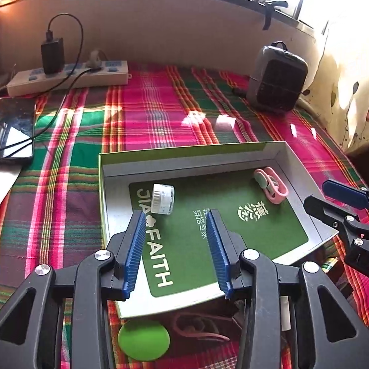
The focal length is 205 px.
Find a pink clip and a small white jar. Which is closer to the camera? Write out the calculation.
Pink clip: pixel (271, 186), depth ≈ 22.3 cm
Small white jar: pixel (162, 198), depth ≈ 17.8 cm
Compare the depths: 17.8 < 22.3
Closer to the camera: small white jar
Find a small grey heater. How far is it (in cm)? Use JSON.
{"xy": [278, 79], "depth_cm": 33.3}
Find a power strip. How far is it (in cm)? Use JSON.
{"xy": [68, 78], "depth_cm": 32.1}
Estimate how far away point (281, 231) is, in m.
0.199
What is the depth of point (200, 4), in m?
0.372
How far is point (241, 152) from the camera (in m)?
0.244
